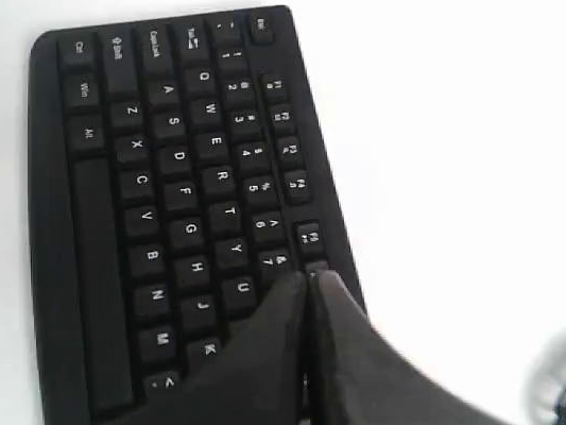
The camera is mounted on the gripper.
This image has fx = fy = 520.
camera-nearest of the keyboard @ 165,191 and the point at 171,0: the keyboard @ 165,191
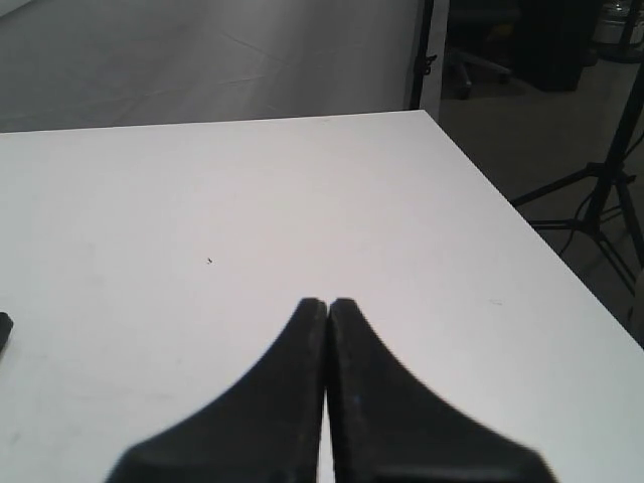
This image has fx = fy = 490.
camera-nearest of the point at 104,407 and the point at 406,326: the point at 104,407
